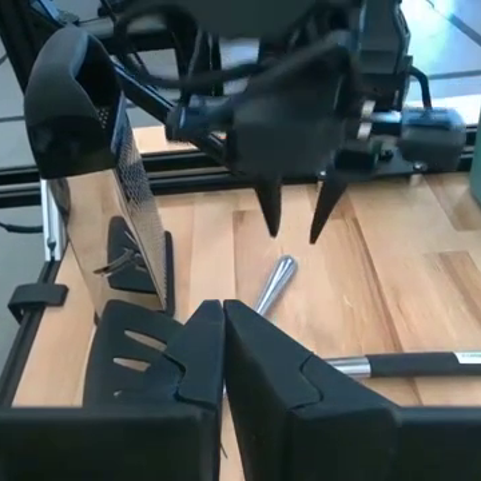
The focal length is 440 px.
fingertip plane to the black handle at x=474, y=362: 0.18 metres
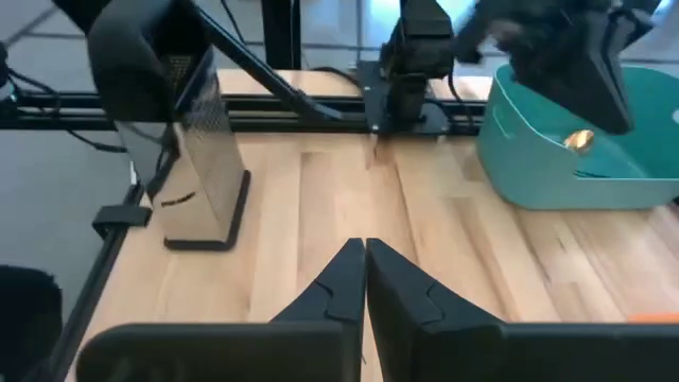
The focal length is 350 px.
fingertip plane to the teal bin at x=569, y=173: 0.27 metres
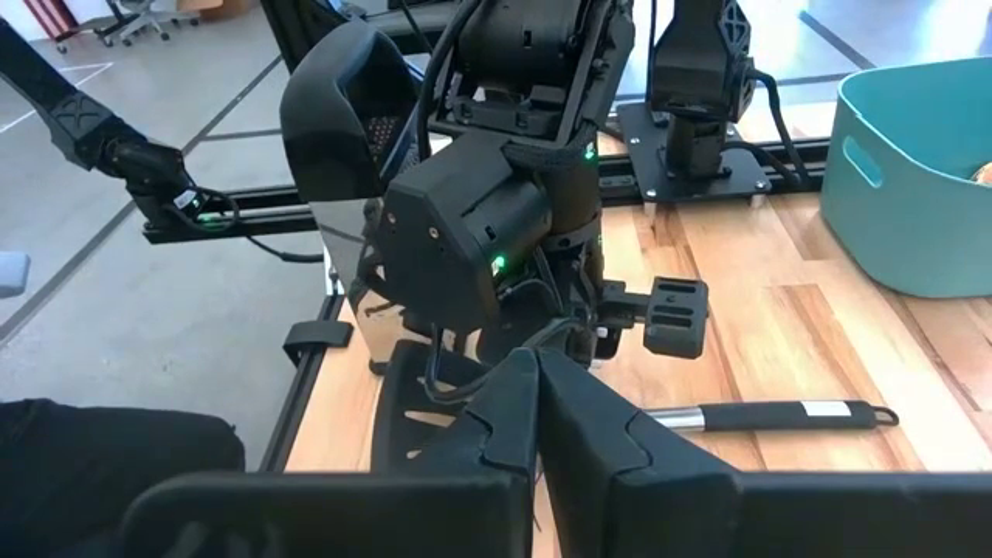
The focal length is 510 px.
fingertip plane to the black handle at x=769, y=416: 0.18 metres
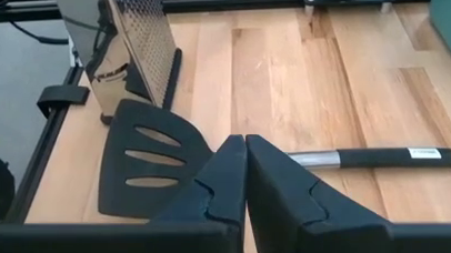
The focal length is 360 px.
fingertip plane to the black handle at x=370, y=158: 0.20 metres
